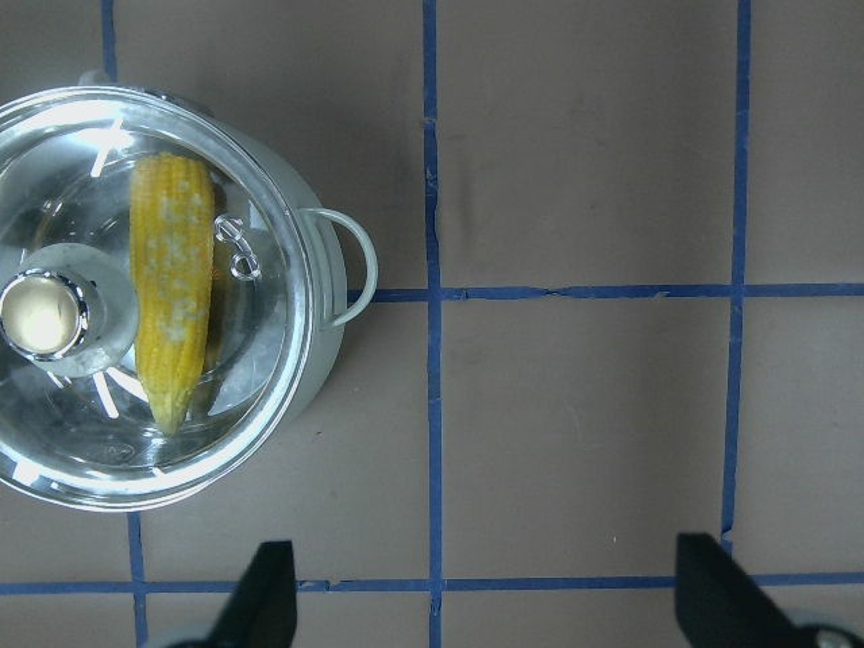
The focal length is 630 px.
Horizontally, the lid seen at (157, 289) is offset from the gripper to the left.
In the wrist camera image, pointing straight at the lid seen at (157, 289) requires the gripper to move up.
In the wrist view, the vertical jog that puts the tool tip in line with the corn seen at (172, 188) is 11.6 cm up.
Along the gripper's pointing direction, the corn lies ahead of the fingertips by 24.1 cm.
The lateral offset of the corn from the gripper fingertips is 17.5 cm left.
